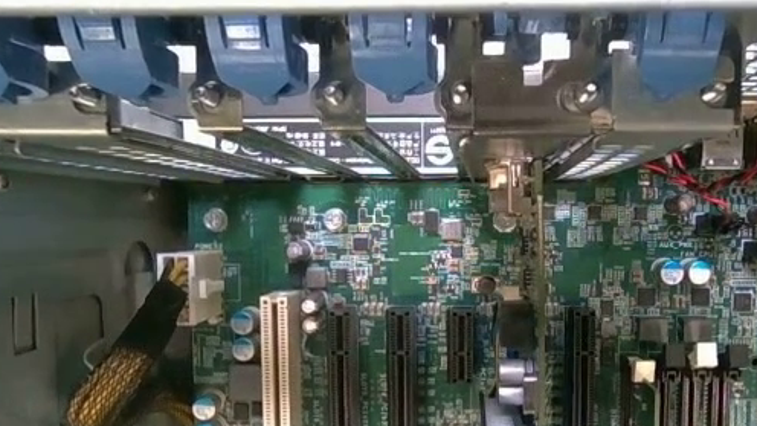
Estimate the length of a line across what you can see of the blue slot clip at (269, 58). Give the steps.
True span ≈ 1.3 cm
Opposite edges: (212, 58), (306, 58)
Span in pixels = 306 − 212 = 94 px
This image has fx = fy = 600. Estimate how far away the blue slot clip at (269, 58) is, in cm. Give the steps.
Distance = focal length × true span ÷ span in pixels = 600 × 1.3 ÷ 94 = 8.3 cm
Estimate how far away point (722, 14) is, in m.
0.08
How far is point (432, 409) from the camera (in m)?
0.21
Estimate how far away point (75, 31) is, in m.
0.08
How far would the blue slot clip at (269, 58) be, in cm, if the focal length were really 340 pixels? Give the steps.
Distance = focal length × true span ÷ span in pixels = 340 × 1.3 ÷ 94 = 4.7 cm
